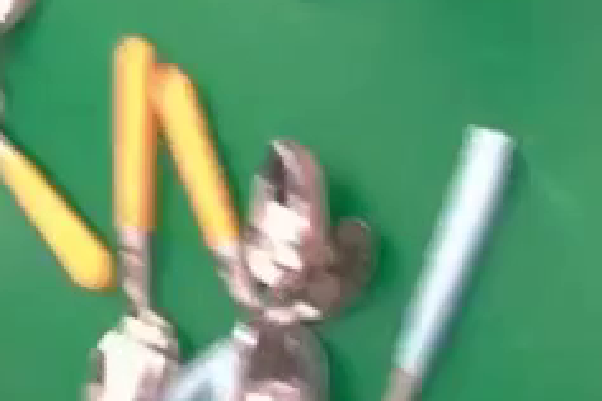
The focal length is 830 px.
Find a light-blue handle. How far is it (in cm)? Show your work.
Position in the image: (483, 161)
Edges: (414, 376), (494, 133)
Size in pixels = sqrt((494 - 414)^2 + (376 - 133)^2) = 256 px
Physical size: about 8.8 cm
Depth = focal length * physical size / size in pixels = 830 * 8.8 / 256 = 28.5 cm
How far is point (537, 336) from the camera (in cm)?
27.2
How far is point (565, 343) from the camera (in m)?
0.268
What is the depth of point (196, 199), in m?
0.342
